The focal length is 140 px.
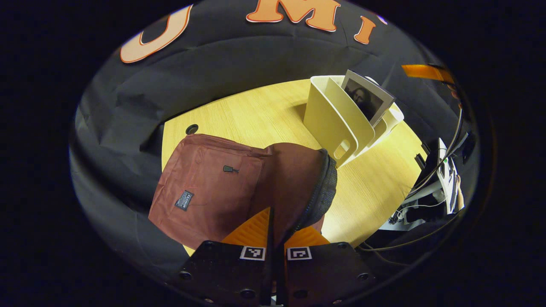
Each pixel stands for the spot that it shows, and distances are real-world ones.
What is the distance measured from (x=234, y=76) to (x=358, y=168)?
59.1cm

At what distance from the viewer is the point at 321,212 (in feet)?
0.354

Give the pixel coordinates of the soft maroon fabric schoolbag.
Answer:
(222, 183)

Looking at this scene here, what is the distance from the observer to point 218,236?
220 millimetres

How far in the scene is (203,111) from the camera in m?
0.501

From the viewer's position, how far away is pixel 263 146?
419mm

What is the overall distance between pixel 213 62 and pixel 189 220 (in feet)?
1.770

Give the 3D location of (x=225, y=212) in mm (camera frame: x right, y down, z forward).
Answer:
(-99, 133, 253)

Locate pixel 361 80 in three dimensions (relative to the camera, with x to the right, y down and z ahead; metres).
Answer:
(0.248, -0.241, 0.265)

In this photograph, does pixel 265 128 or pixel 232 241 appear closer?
pixel 232 241

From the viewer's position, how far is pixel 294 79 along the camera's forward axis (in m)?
0.588

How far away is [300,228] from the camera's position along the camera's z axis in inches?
3.87

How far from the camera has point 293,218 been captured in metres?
0.108

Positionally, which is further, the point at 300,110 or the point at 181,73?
the point at 300,110

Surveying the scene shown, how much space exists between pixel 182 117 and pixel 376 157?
0.811m

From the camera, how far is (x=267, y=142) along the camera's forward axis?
1.406ft

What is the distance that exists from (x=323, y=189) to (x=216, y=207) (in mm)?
235

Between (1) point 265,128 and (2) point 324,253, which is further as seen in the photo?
(1) point 265,128
